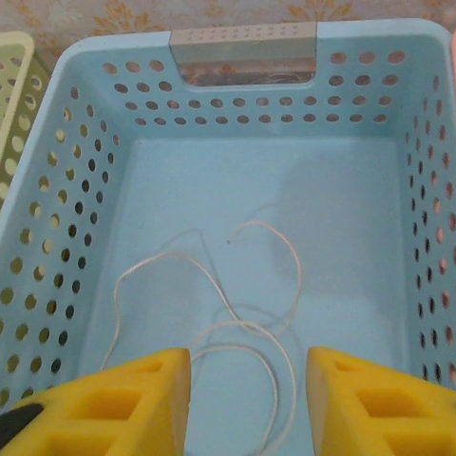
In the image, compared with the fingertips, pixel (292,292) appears higher.
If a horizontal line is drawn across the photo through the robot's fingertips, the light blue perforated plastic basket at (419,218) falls above it.
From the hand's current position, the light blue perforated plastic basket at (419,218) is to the right.
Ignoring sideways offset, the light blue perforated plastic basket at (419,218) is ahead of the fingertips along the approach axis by 11.1cm.
